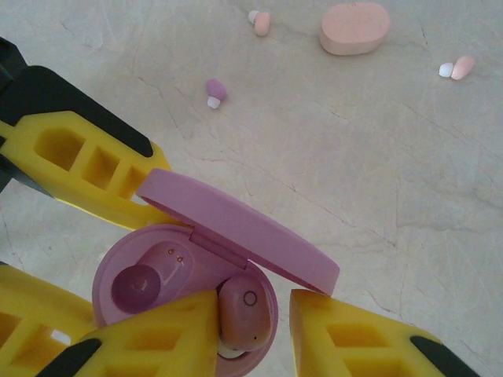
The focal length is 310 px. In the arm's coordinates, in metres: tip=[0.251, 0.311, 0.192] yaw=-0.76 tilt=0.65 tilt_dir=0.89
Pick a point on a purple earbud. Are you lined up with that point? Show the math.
Purple earbud: at (245, 310)
Going straight down, the gripper lands at: (252, 305)
Gap right in the picture ≈ -0.002 m
Gap up in the picture ≈ -0.001 m
Picture right, in the arm's axes = (cos(yaw), sin(yaw)) = (cos(-0.76), sin(-0.76)) = (0.725, -0.689)
Picture up, in the arm's axes = (-sin(yaw), cos(yaw)) = (0.689, 0.725)
Move = gap right * picture right + gap up * picture up = -0.002 * (0.725, -0.689) + (-0.001) * (0.689, 0.725) = (-0.002, 0.001) m
Target = tip + move = (0.251, 0.311) + (-0.002, 0.001) = (0.249, 0.312) m
Length of the move = sqrt((-0.002)^2 + 0.001^2) = 0.002 m
Lined up (within 0.02 m)? 0.002 < 0.02, so yes
